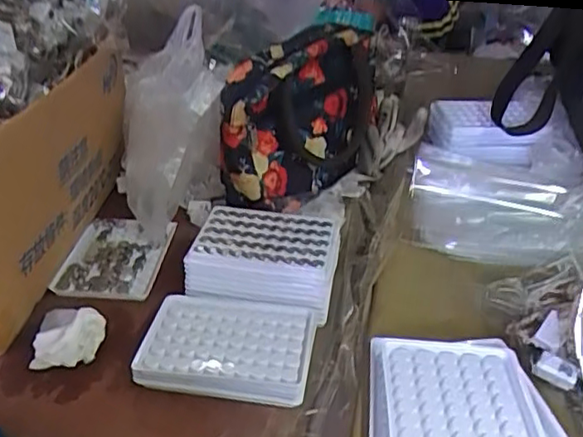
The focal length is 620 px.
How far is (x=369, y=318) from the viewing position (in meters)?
0.512

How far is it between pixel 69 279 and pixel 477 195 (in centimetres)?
40.6

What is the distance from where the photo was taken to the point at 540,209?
0.611 meters

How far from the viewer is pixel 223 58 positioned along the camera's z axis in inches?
32.41

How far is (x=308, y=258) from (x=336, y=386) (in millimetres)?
118

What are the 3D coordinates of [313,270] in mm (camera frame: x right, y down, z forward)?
(19, 44, 520)

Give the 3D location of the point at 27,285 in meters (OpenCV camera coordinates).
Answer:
(-0.223, 0.057, 0.521)

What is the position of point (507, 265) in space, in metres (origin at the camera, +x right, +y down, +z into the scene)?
(0.191, 0.042, 0.543)

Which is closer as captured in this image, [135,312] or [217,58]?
[135,312]

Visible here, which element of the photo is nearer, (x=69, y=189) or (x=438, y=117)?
(x=69, y=189)

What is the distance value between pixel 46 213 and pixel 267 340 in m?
0.221

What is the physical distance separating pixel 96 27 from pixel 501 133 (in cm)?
45.3

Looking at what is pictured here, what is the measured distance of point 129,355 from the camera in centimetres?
49.7

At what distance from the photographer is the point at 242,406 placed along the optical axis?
1.515 feet

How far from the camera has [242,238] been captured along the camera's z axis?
1.851 ft

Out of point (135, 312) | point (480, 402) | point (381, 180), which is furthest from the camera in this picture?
point (381, 180)

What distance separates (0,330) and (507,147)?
1.794ft

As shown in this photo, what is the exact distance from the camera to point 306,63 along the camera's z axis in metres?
0.662

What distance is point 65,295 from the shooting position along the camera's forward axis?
0.559m

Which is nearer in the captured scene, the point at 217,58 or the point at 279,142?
the point at 279,142

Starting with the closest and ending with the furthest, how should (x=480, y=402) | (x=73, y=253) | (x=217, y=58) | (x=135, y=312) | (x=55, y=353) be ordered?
(x=480, y=402) → (x=55, y=353) → (x=135, y=312) → (x=73, y=253) → (x=217, y=58)

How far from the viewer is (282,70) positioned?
0.609m

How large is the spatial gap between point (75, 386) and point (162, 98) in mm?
297
